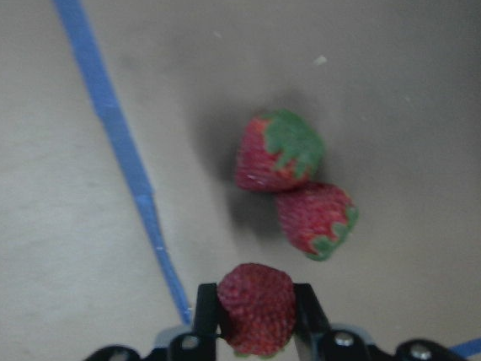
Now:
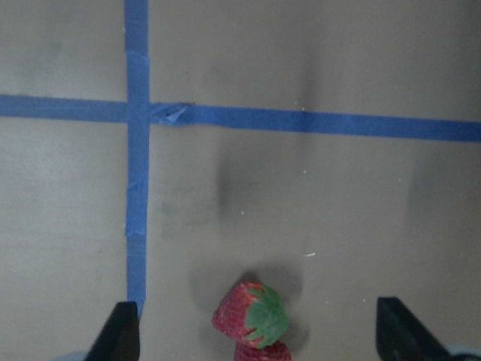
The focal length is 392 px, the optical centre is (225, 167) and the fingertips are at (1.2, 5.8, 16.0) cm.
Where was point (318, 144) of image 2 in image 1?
out of view
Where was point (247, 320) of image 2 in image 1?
[267, 144]
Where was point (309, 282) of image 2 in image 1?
[331, 101]
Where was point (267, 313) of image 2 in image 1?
[289, 127]
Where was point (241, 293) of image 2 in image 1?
[253, 124]
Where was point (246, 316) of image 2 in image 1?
[265, 140]
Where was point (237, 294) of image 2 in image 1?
[250, 128]
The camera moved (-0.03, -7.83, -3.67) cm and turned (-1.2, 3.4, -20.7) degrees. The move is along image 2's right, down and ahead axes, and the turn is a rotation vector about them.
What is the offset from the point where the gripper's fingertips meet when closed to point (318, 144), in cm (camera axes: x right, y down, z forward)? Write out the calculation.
In image 1: out of view, so can't triangulate
Depth by eye: about 18.6 cm
Right of the camera = (x - centre x) * depth / focal length = (318 - 225) * 18.6 / 392 = 4.4 cm
Down from the camera = (y - centre y) * depth / focal length = (144 - 167) * 18.6 / 392 = -1.1 cm
From the fingertips = (right, down, depth) - fingertips = (4.4, -1.1, 18.6) - (1.2, 5.8, 16.0) = (3.2, -6.9, 2.6) cm
Between the fingers? no
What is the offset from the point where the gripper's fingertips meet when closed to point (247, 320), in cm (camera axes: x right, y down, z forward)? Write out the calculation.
In image 1: (267, 144)
Lens distortion: small
Without the rotation = (267, 144) rotated by (1.2, -3.4, 20.7) degrees = (251, 148)
Shift in y = 148 - 320 = -172 px
Pixels from centre = 148 - 167 = -19 px
Depth = (focal length * move down - pixels from centre * move ahead) / shift = (392 * (-7.83) - (-19) * (-3.67)) / (-172) = (-3069.36 - 69.73) / (-172) = -3139.09 / (-172) = 18.3 cm
Right of the camera = (x - centre x) * depth / focal length = (247 - 225) * 18.3 / 392 = 1.0 cm
Down from the camera = (y - centre y) * depth / focal length = (320 - 167) * 18.3 / 392 = 7.1 cm
From the fingertips = (right, down, depth) - fingertips = (1.0, 7.1, 18.3) - (1.2, 5.8, 16.0) = (-0.2, 1.3, 2.3) cm
Between the fingers? no
